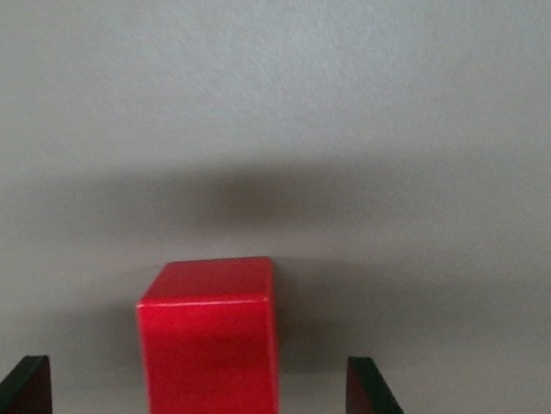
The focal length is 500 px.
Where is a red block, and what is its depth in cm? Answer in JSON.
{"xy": [206, 312], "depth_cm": 17.4}
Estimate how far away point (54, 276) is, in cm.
23.5
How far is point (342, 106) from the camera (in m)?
0.217
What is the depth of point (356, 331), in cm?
22.8
